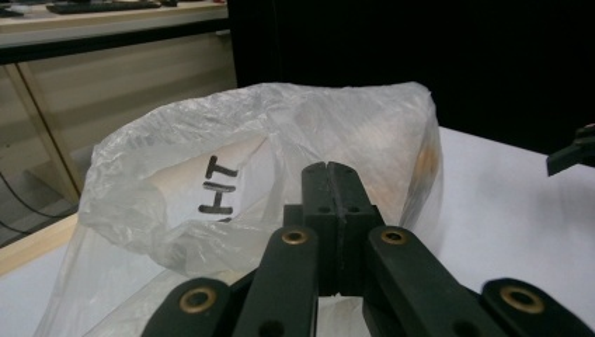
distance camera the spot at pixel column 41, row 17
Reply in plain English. Roughly 3.7 ft from the viewpoint.
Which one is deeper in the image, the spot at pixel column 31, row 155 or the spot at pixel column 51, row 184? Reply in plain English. The spot at pixel column 51, row 184 is more distant.
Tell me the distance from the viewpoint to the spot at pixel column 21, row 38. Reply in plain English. It's roughly 3.3 ft from the lens.
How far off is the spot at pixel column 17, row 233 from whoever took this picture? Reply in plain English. The spot at pixel column 17, row 233 sits about 4.1 ft away.
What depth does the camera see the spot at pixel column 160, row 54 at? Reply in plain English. Roughly 4.9 ft.
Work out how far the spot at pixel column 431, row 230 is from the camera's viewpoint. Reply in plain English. It's about 1.2 ft away.
